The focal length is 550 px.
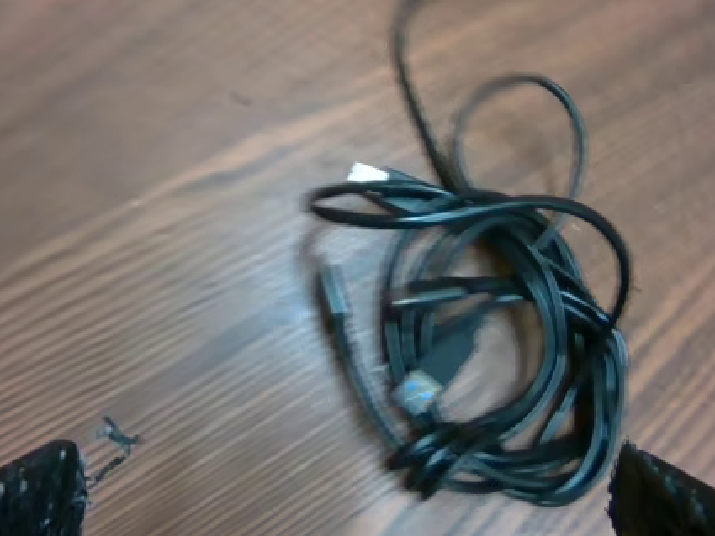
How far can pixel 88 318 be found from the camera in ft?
0.734

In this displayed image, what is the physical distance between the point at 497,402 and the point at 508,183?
10.0 centimetres

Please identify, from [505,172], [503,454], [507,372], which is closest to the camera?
[503,454]

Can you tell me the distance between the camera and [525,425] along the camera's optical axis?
21.5 centimetres

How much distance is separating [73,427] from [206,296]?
72 mm

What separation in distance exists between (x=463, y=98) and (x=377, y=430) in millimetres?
161

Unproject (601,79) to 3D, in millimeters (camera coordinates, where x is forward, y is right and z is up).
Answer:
(276, 123, 95)

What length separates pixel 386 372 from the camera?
0.228 metres

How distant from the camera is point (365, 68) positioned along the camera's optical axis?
26.6cm

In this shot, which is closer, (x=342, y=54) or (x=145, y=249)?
(x=145, y=249)

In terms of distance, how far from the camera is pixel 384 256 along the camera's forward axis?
0.793 feet

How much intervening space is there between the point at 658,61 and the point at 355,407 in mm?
234

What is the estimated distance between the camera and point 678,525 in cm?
7.6

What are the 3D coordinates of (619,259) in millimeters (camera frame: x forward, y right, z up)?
(229, 110, 3)

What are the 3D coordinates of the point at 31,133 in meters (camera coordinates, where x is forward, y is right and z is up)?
(0.243, -0.145, 0.060)

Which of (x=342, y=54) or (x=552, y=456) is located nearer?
(x=552, y=456)

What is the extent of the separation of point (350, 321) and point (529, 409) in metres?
0.080

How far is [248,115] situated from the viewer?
25.4 cm

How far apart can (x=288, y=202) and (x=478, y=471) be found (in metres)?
0.136

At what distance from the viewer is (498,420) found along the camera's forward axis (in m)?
0.213

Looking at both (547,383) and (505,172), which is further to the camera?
(505,172)

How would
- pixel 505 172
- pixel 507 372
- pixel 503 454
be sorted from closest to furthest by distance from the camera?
pixel 503 454 → pixel 507 372 → pixel 505 172

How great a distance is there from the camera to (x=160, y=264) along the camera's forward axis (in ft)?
0.761
